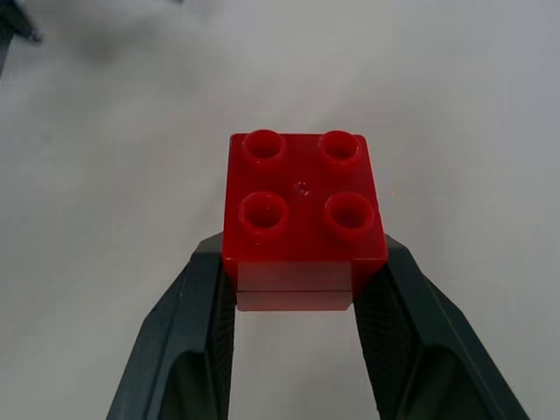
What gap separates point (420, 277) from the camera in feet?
0.223

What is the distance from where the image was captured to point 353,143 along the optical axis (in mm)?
79

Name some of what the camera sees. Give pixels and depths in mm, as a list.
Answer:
- red cube (302,214): 73 mm

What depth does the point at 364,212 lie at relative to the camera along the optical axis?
0.070 meters

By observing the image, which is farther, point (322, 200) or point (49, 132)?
point (49, 132)

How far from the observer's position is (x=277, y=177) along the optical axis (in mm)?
78

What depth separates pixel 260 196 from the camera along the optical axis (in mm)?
70

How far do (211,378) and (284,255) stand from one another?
1.03 inches

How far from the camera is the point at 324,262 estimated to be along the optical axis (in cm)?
6.9

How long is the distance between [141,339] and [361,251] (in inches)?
1.76

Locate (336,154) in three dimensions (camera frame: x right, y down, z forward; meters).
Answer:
(0.015, -0.013, 0.081)

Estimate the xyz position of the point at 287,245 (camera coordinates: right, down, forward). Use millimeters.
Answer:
(3, 7, 70)

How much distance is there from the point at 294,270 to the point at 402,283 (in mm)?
21

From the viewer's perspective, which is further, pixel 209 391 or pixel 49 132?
pixel 49 132

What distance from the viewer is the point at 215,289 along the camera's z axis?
0.217 feet

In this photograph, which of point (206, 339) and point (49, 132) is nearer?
point (206, 339)

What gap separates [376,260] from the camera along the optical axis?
6.9 cm
